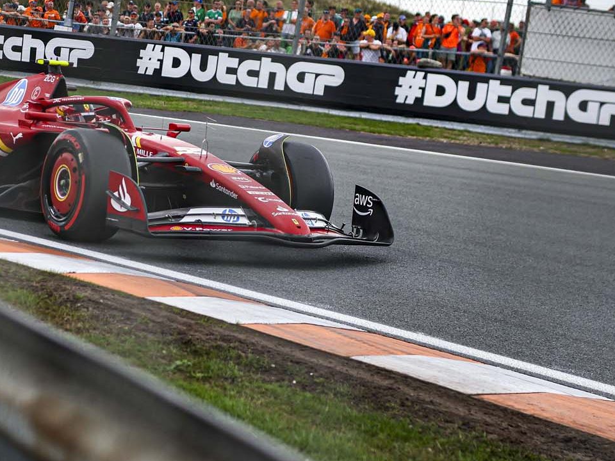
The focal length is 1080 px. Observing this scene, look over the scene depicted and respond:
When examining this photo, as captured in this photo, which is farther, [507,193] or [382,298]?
[507,193]

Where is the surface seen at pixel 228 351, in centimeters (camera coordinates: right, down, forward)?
(-23, 36, 319)

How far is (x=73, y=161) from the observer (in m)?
5.28

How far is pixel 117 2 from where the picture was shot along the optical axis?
12.2m

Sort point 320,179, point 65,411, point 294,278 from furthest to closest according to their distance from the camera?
point 320,179, point 294,278, point 65,411

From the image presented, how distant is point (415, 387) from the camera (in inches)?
126

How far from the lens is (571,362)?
4.02 m

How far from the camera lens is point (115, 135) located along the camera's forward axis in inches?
209

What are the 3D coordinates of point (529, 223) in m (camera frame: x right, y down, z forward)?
(1.44, -0.05, 7.12)

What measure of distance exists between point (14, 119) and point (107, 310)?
3.45 meters

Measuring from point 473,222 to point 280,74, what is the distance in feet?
20.4

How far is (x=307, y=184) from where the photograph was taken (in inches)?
235

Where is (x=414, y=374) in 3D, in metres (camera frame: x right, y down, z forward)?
(0.33, 0.44, 3.38)

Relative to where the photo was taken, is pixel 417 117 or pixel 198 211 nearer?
pixel 198 211

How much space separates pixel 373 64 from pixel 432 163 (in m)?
2.79

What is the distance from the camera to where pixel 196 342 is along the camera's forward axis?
3208mm

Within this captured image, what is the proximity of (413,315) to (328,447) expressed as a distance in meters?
2.13

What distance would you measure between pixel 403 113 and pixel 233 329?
30.6 ft

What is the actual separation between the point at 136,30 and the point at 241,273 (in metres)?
8.04

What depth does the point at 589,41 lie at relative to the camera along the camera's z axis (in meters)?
11.5

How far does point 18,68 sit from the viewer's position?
12252 mm

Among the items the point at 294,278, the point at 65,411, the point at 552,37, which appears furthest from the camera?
the point at 552,37
